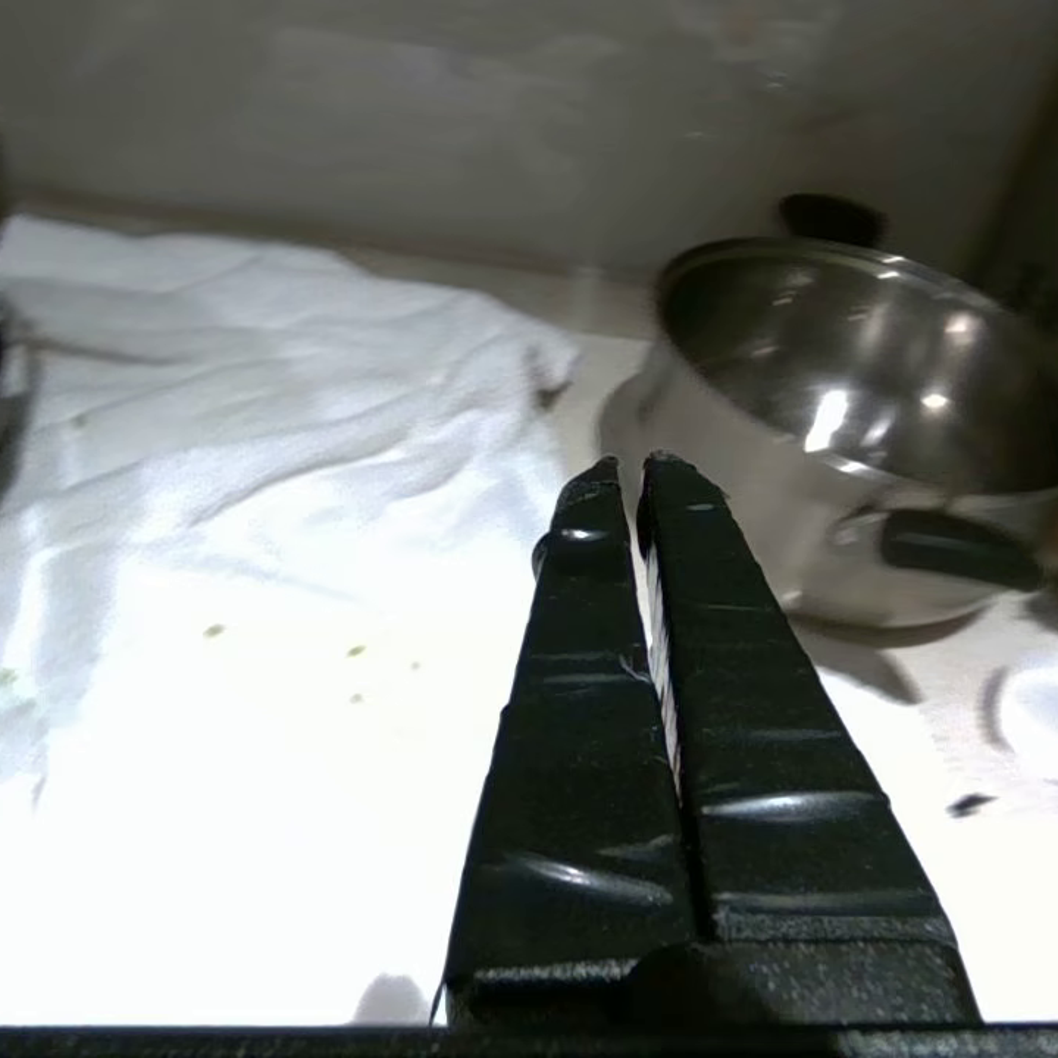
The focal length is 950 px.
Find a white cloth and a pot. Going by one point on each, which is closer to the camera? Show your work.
White cloth: pixel (127, 828), depth ≈ 34.1 cm
Pot: pixel (891, 423), depth ≈ 59.0 cm
Comparison: 34.1 < 59.0
Answer: white cloth
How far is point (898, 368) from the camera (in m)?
0.60
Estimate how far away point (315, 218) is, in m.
0.64
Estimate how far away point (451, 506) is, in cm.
50.2
